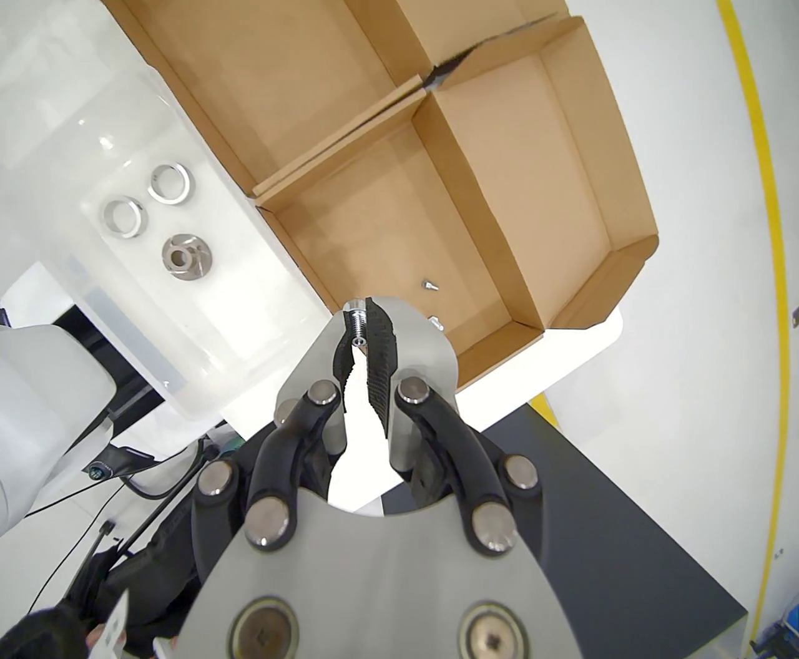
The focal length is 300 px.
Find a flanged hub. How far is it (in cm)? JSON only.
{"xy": [184, 255], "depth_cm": 35.3}
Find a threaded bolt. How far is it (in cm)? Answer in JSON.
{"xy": [354, 318], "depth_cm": 12.7}
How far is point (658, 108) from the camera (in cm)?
107.8
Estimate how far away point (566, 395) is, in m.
1.462
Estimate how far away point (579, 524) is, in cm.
78.5
